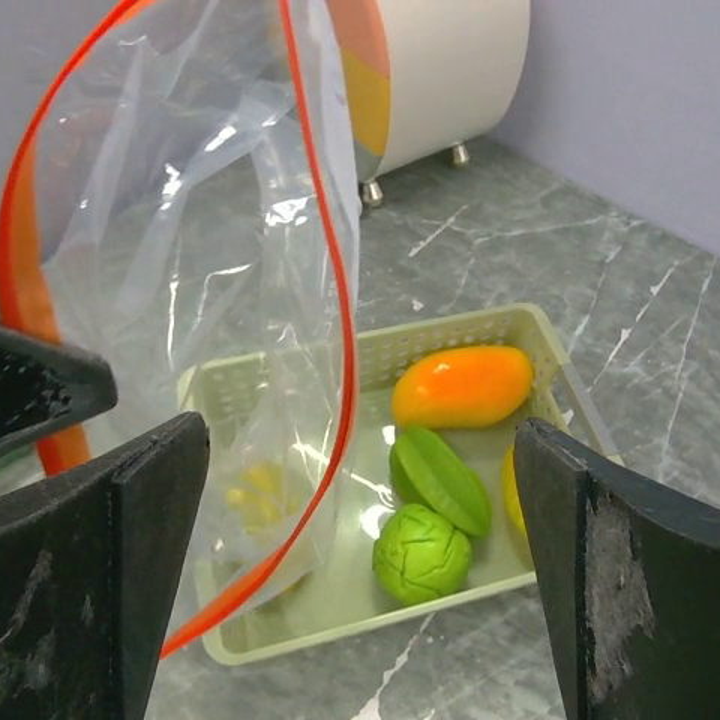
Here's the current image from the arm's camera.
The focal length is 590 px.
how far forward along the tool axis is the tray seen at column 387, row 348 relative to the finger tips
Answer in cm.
22.9 cm
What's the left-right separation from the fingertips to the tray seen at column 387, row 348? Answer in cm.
Right: 0.6 cm
